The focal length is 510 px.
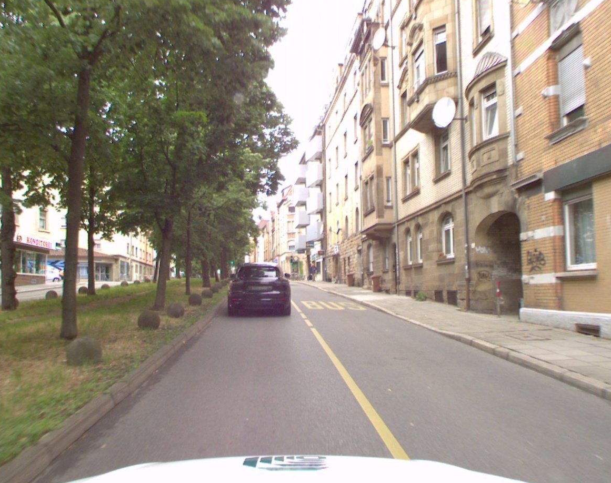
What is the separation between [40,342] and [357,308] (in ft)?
40.3

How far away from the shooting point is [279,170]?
106 feet

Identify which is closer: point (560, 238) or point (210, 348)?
point (210, 348)

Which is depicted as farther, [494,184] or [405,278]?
[405,278]

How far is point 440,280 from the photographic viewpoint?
1965 centimetres

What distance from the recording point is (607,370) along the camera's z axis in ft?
23.5

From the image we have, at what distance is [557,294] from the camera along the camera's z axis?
1201cm

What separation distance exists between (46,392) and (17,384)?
730mm

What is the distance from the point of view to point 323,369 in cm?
746

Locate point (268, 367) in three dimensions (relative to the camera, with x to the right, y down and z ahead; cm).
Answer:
(-58, 189, 764)

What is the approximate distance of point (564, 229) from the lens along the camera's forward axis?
12074mm

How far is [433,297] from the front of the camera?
66.2 ft

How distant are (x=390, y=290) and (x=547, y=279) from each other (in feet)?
47.6

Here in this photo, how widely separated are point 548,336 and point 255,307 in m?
7.71

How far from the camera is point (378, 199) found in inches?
1035

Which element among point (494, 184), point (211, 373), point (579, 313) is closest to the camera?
point (211, 373)

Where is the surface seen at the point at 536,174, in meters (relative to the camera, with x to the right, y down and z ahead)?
(5.46, -1.56, 12.57)

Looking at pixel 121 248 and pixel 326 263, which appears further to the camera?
pixel 121 248

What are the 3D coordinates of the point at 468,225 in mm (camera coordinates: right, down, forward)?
(5289, -493, 17089)

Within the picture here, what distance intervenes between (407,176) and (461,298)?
8491mm

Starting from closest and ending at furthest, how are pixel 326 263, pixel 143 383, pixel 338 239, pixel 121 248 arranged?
pixel 143 383 < pixel 338 239 < pixel 326 263 < pixel 121 248

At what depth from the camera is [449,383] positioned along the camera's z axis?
6.74 meters

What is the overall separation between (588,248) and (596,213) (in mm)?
1224
